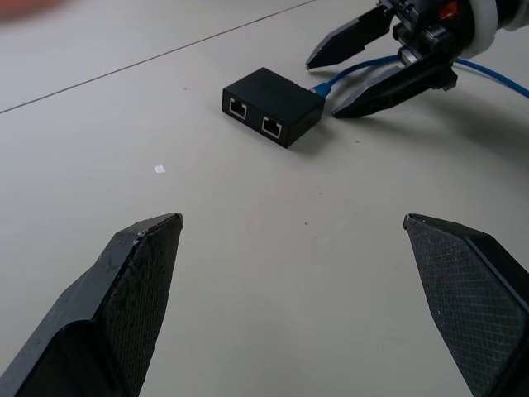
### Hey, how wide's the small black box located at 265,101? I need it in cm. No need to be exact. Just the number.
7

### Estimate depth: the small black box located at 265,101. I need it in cm. No need to be exact. Just the number.
23

